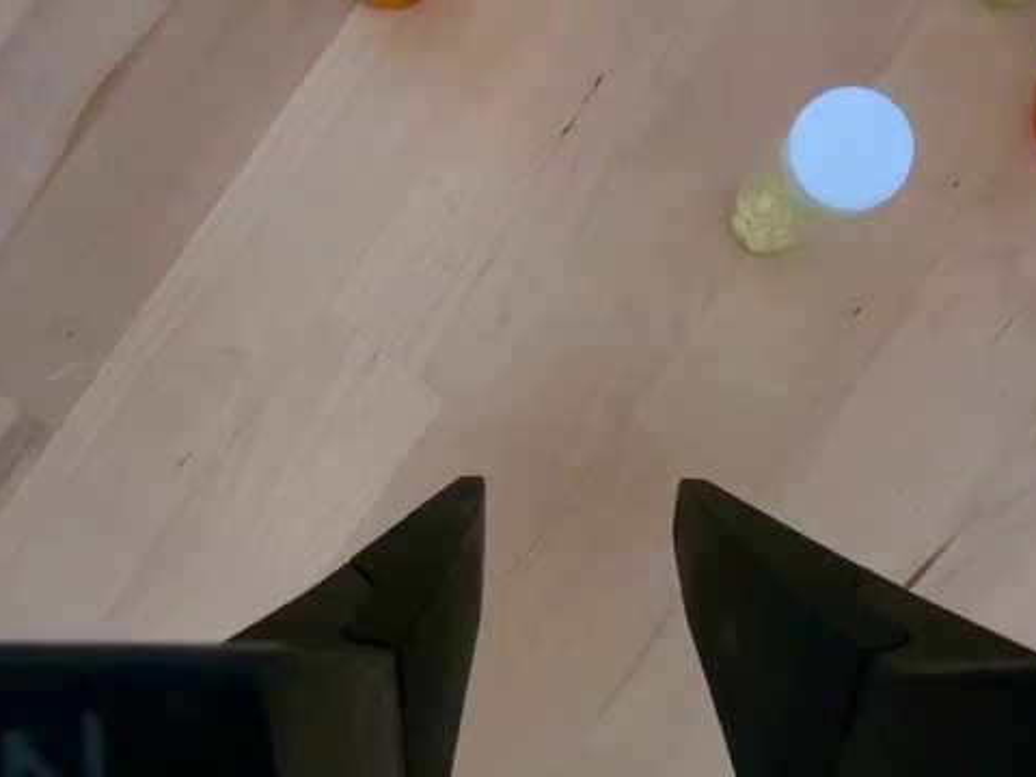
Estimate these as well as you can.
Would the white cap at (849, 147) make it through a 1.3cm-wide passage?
No.

